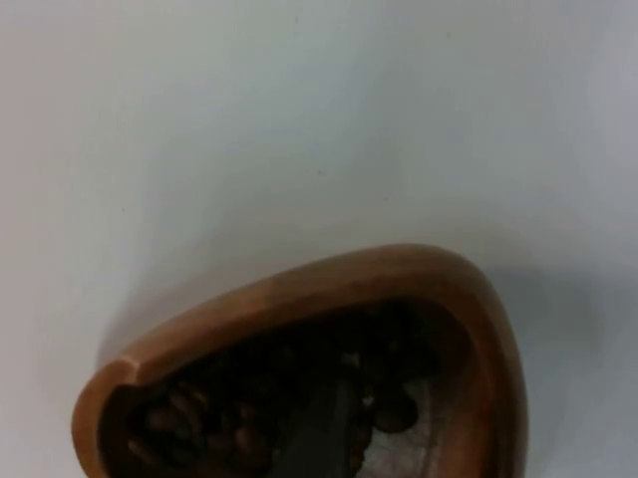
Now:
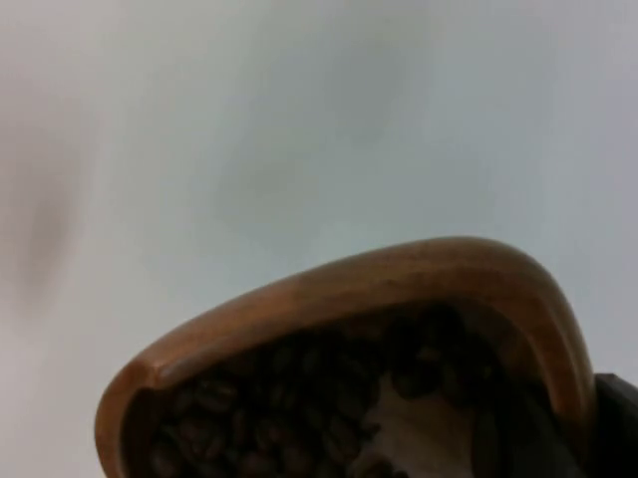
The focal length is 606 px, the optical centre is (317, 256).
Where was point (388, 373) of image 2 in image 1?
moved
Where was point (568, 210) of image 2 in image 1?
out of view
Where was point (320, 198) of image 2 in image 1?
[378, 134]
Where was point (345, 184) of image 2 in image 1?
[442, 90]
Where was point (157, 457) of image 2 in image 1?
moved
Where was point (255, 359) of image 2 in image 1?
moved
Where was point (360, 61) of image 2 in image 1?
out of view
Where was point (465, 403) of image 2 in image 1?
moved
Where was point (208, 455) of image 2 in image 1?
moved
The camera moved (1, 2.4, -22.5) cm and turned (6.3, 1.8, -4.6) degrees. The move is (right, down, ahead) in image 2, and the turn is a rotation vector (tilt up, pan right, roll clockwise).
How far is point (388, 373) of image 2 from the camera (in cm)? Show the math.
In image 1: it moved, so can't triangulate
Estimated depth ≈ 13.5 cm
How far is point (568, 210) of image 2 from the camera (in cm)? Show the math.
In image 1: out of view, so can't triangulate
Estimated depth ≈ 36.9 cm
